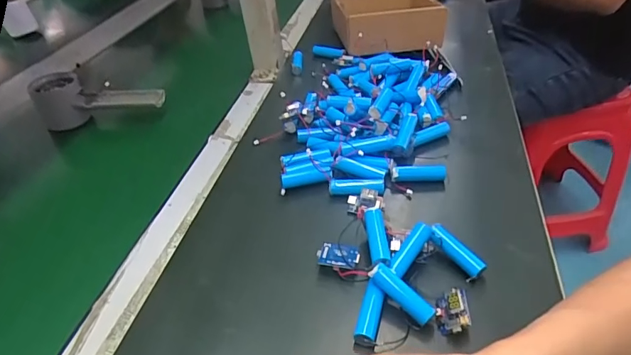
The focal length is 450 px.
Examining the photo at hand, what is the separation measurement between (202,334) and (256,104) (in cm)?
27.6

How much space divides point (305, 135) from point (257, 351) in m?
0.245

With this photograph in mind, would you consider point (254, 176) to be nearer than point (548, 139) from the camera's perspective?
Yes

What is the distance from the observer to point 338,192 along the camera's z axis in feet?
1.366

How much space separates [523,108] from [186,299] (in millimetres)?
802

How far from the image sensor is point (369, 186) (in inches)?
16.14

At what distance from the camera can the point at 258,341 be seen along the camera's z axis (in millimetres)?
497

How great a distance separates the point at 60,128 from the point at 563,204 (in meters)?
1.494

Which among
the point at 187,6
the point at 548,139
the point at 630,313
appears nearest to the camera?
the point at 630,313

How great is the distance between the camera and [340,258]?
0.349 meters

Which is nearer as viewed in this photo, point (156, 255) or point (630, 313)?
point (630, 313)

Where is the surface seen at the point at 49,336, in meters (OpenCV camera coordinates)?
(-0.500, 0.300, 0.840)

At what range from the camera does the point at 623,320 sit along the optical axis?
0.247 meters

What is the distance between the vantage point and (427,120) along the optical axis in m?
0.491

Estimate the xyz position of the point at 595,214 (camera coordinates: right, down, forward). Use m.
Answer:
(0.716, 0.094, 1.144)

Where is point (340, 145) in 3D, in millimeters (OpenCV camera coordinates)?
(24, -32, 446)

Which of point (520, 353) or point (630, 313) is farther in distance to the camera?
point (630, 313)

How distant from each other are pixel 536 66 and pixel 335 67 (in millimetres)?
560

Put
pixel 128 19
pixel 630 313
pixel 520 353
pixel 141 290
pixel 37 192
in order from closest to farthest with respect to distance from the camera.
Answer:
pixel 520 353 → pixel 630 313 → pixel 141 290 → pixel 37 192 → pixel 128 19

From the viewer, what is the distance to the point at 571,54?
0.947 m

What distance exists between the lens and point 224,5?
0.896 meters

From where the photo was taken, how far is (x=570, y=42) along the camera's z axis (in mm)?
952

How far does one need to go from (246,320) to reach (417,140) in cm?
26.9
